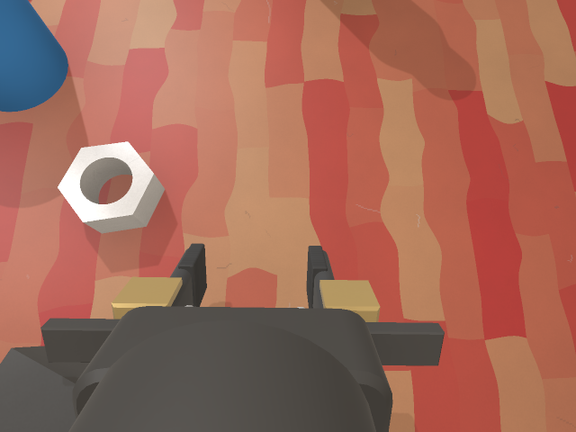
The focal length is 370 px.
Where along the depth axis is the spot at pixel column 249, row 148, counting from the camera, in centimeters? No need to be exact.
The spot at pixel column 249, row 148 sits about 21 centimeters away.
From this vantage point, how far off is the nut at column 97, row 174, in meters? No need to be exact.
The depth is 0.19 meters.
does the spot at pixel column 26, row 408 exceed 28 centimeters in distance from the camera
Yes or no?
no
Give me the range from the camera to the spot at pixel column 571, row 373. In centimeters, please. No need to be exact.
Roughly 18 centimeters from the viewpoint.
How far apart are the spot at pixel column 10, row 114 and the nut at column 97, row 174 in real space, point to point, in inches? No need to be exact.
Just about 3 inches.
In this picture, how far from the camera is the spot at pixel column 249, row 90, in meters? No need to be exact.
The spot at pixel column 249, row 90 sits about 0.22 meters away.
